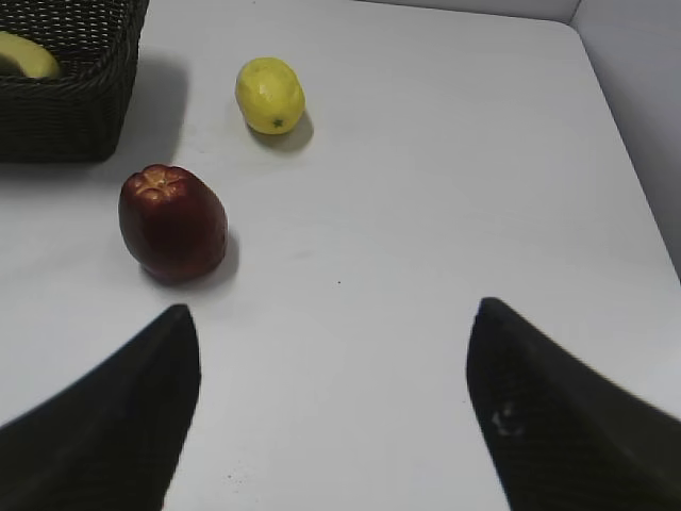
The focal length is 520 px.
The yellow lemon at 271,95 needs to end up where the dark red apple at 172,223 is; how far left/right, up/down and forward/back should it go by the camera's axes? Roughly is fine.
5 cm left, 11 cm down and 10 cm back

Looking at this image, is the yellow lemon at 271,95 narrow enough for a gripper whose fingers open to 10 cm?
yes

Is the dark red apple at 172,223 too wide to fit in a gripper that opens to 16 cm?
no

